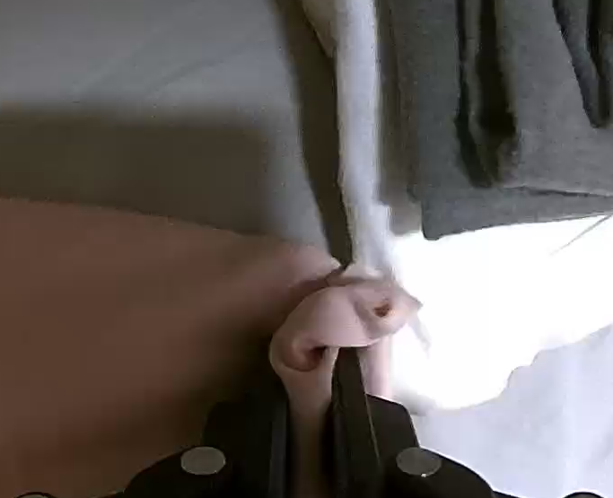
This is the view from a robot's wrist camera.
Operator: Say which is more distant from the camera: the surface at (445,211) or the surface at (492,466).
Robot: The surface at (492,466) lies farther out.
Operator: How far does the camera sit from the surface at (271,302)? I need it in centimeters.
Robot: 12.0 centimeters.
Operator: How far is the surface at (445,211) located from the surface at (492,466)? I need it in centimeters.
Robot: approx 8.2 centimeters
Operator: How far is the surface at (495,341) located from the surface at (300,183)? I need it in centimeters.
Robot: That's roughly 6.0 centimeters.
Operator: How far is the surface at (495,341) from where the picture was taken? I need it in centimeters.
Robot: 11.2 centimeters from the camera.
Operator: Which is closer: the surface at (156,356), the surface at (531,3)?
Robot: Looks like the surface at (531,3).
